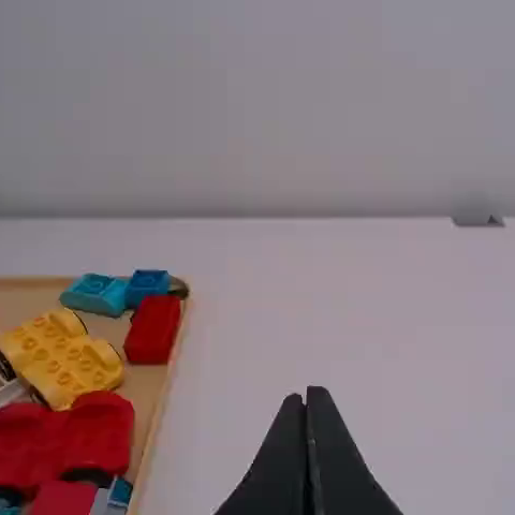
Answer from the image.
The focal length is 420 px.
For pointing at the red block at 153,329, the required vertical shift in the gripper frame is down.
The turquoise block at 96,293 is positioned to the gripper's left.
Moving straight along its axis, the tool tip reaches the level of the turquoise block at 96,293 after 27cm.
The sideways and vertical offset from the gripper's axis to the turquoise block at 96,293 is 20cm to the left and 12cm down.
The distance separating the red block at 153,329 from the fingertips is 29cm.
